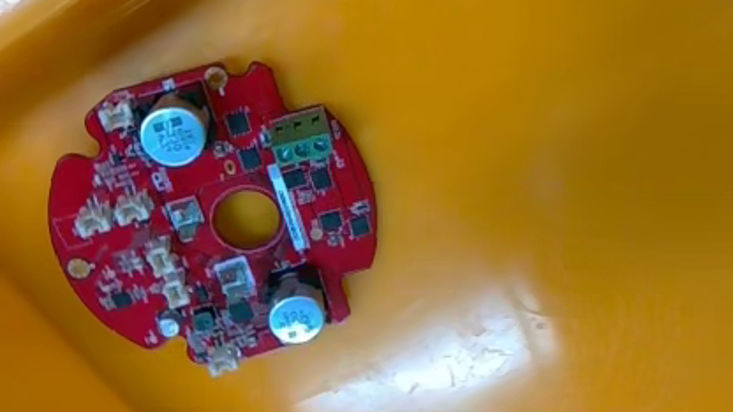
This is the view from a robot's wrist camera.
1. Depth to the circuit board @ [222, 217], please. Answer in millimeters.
201 mm
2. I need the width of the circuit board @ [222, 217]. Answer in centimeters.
9.0 cm
